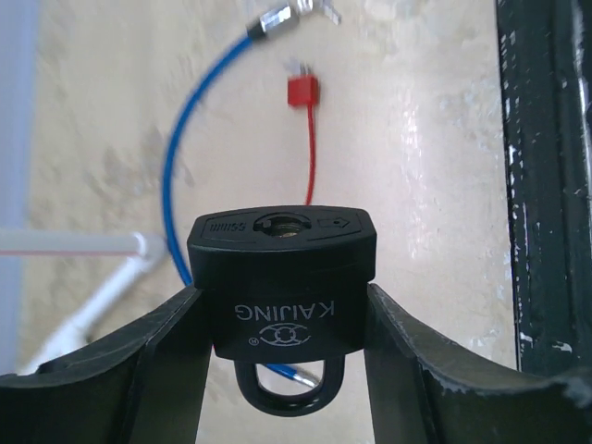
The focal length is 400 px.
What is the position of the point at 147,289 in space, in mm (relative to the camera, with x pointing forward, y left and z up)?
(532, 196, -90)

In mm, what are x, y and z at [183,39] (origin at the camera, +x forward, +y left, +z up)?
(552, 154, 251)

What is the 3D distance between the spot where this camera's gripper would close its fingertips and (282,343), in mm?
26

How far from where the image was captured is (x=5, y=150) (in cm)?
66.8

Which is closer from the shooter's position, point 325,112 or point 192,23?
point 325,112

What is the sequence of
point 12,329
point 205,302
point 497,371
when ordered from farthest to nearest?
point 12,329
point 205,302
point 497,371

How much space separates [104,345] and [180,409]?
3.0cm

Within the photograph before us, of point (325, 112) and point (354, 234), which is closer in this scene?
point (354, 234)

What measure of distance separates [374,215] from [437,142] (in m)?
0.097

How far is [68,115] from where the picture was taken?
63.5 centimetres

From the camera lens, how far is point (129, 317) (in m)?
0.541

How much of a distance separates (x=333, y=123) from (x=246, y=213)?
1.111ft

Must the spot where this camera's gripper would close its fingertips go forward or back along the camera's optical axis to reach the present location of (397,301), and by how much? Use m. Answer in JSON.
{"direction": "forward", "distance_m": 0.250}

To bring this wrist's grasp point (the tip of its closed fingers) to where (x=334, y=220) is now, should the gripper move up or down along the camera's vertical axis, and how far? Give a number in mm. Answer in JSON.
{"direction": "up", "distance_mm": 26}

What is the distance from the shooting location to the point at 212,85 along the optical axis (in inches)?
20.59

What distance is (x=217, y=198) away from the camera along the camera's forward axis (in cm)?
50.1

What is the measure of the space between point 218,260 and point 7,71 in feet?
2.535

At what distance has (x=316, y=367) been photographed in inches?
16.70

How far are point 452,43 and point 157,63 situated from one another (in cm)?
39.5

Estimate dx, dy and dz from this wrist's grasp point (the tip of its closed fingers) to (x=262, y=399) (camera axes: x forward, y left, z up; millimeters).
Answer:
(3, 10, -42)

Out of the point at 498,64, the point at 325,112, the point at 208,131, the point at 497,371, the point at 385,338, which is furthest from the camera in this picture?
the point at 208,131

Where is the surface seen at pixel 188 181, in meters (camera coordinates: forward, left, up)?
(0.523, 0.140, 0.052)

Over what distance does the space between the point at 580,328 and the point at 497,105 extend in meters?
0.216

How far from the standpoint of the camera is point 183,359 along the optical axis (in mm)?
106

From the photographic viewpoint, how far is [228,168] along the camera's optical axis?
49.9 cm

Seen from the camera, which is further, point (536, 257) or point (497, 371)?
point (536, 257)

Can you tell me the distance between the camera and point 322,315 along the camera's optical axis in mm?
121
